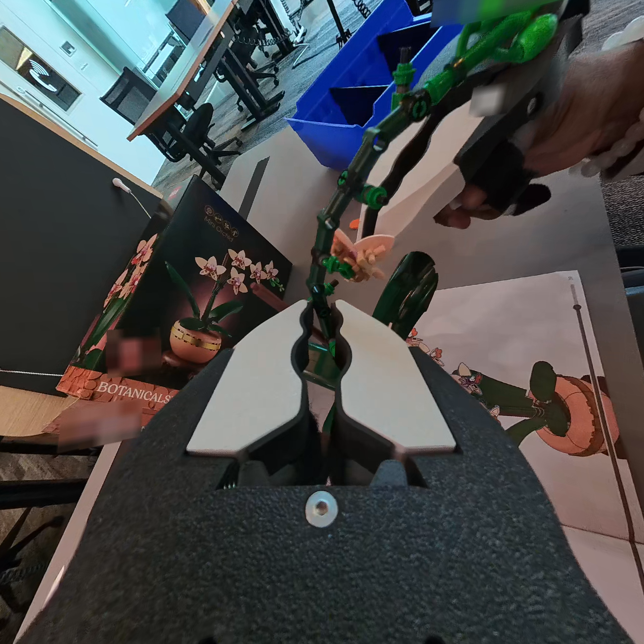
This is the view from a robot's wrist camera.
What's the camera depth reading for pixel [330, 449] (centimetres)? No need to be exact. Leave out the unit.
28
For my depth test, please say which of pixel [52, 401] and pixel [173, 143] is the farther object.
pixel [173, 143]
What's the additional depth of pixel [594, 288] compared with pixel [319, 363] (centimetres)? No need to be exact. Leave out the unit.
5
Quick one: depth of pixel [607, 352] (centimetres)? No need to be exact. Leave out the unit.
20
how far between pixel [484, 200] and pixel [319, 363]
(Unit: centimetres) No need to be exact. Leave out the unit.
13
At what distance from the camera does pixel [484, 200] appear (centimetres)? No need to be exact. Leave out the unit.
15
